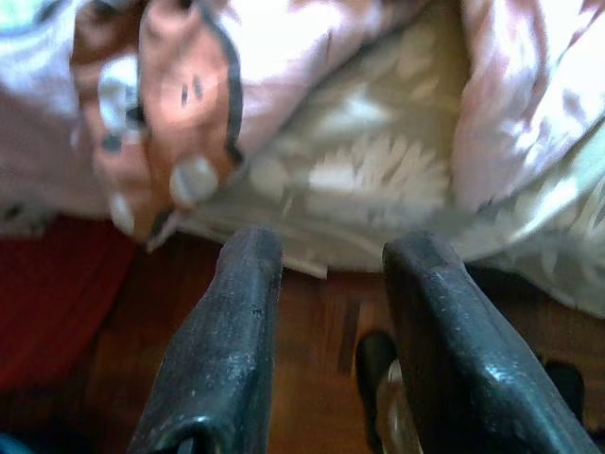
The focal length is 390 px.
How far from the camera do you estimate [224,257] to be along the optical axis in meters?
0.080

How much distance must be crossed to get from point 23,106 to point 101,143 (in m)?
0.069

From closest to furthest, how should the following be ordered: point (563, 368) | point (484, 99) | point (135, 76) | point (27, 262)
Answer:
point (484, 99), point (135, 76), point (27, 262), point (563, 368)

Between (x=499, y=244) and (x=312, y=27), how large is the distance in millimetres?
193

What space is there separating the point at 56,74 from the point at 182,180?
0.341ft

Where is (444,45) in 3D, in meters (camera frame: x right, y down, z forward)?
(0.089, -0.113, 0.234)

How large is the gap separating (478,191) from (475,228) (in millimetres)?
52

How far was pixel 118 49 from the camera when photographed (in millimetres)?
217

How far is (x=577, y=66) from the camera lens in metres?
0.209

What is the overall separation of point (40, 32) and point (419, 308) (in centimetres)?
28.3

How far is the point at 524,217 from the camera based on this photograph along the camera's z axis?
251 millimetres

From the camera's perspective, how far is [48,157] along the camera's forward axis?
0.270 metres

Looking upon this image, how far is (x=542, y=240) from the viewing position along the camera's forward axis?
28.3cm

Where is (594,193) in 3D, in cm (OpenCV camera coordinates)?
(18.4, -2.1, 23.5)

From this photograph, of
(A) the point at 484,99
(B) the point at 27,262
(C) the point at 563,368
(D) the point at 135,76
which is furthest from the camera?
(C) the point at 563,368

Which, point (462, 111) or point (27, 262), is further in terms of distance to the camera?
point (27, 262)

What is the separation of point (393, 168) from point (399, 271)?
16.9cm

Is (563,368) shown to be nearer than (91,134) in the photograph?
No

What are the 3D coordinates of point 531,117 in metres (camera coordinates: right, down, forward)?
(0.123, -0.058, 0.200)

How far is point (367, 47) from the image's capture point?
23.6 cm

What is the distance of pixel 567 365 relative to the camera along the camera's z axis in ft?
1.855

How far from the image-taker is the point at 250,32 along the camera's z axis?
21.2 centimetres
